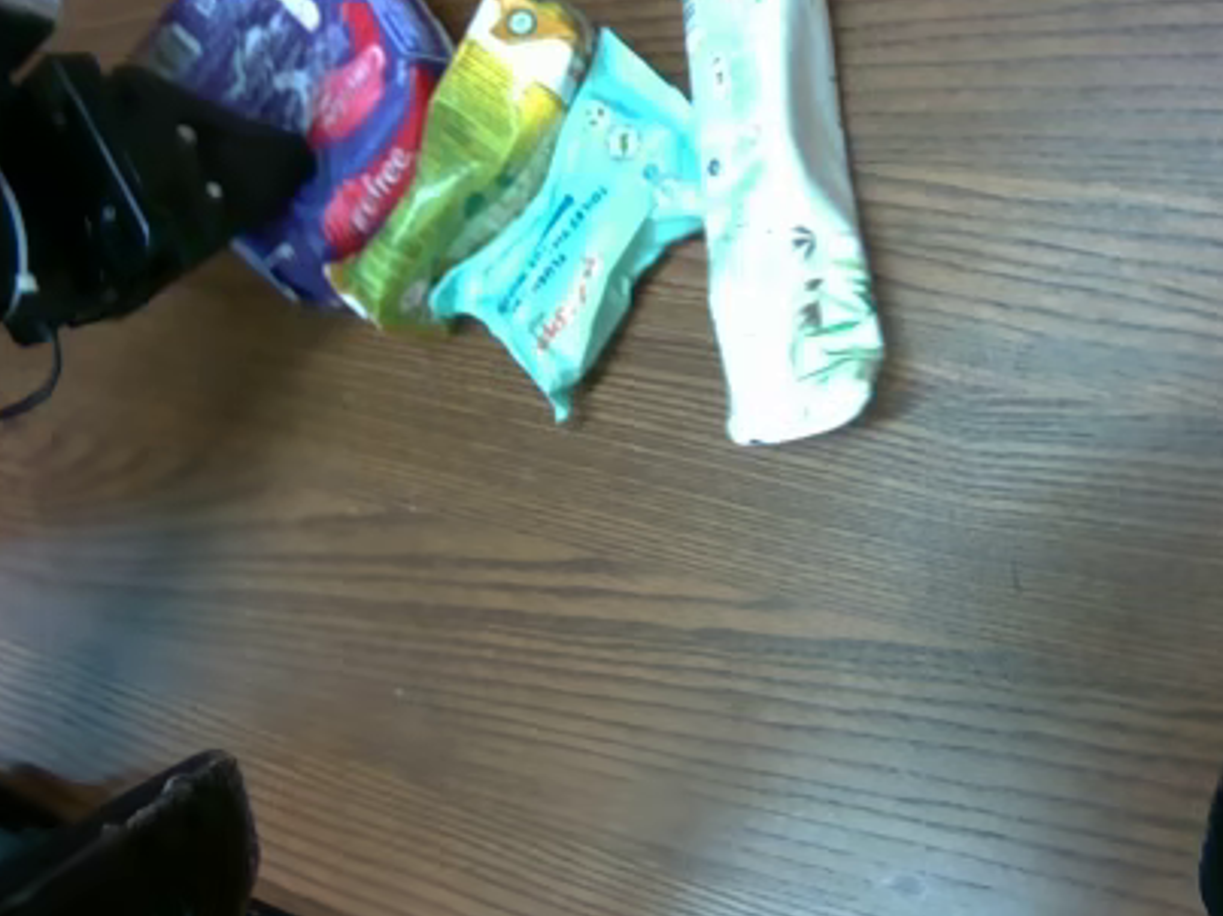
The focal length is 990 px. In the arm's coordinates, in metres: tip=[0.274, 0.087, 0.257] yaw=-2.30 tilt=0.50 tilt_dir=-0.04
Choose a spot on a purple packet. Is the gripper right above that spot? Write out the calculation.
Purple packet: pixel (295, 31)
Going straight down, the gripper lands at: (978, 512)
Error right in the picture ≈ -0.251 m
Error up in the picture ≈ 0.178 m
Picture right, in the arm's axes = (cos(yaw), sin(yaw)) = (cos(-2.30), sin(-2.30)) = (-0.666, -0.746)
Picture up, in the arm's axes = (-sin(yaw), cos(yaw)) = (0.746, -0.666)
Move = error right × picture right + error up × picture up = -0.251 × (-0.666, -0.746) + 0.178 × (0.746, -0.666) = (0.300, 0.069) m
Target = tip + move = (0.274, 0.087) + (0.300, 0.069) = (0.574, 0.156) m
Length of the move = √(0.300² + 0.069²) = 0.308 m
Lined up (within 0.02 m)? 0.308 ≥ 0.02, so no
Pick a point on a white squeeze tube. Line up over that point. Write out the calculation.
White squeeze tube: pixel (796, 316)
Going straight down, the gripper lands at: (978, 512)
Error right in the picture ≈ -0.054 m
Error up in the picture ≈ 0.065 m
Picture right, in the arm's axes = (cos(yaw), sin(yaw)) = (cos(-2.30), sin(-2.30)) = (-0.666, -0.746)
Picture up, in the arm's axes = (-sin(yaw), cos(yaw)) = (0.746, -0.666)
Move = error right × picture right + error up × picture up = -0.054 × (-0.666, -0.746) + 0.065 × (0.746, -0.666) = (0.084, -0.003) m
Target = tip + move = (0.274, 0.087) + (0.084, -0.003) = (0.358, 0.084) m
Length of the move = √(0.084² + (-0.003)²) = 0.084 m
Lined up before the move (within 0.02 m)? 0.084 ≥ 0.02, so no
